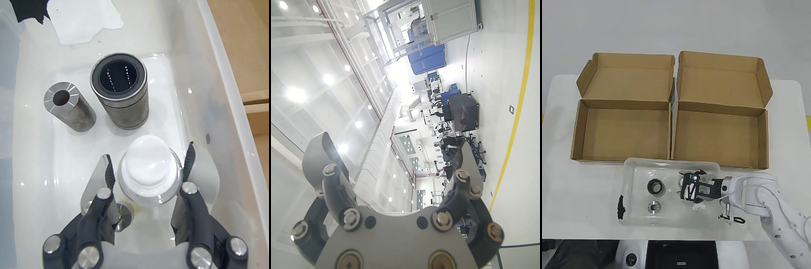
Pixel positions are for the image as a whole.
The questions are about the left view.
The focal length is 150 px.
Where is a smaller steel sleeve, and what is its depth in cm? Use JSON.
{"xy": [70, 107], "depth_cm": 15.0}
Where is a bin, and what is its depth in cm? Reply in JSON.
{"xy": [232, 127], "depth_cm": 9.6}
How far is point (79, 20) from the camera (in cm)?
15.7
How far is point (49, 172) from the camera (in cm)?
18.3
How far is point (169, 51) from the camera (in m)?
0.209
